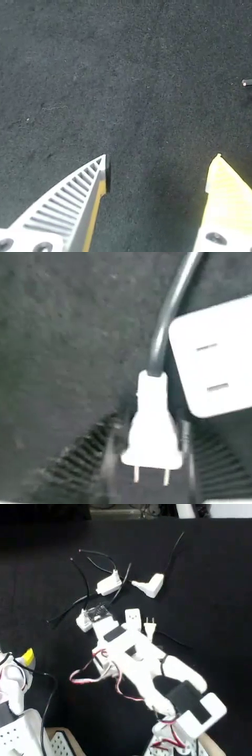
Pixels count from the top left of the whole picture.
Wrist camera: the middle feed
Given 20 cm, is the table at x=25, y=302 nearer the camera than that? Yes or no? yes
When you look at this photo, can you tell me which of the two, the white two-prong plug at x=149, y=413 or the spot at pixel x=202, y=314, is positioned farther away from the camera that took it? the white two-prong plug at x=149, y=413
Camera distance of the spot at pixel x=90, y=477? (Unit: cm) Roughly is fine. 9 cm
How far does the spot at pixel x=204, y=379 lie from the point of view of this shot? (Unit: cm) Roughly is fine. 9 cm
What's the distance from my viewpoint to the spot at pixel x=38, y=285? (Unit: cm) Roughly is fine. 9 cm
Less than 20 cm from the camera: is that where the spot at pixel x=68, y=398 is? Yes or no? yes
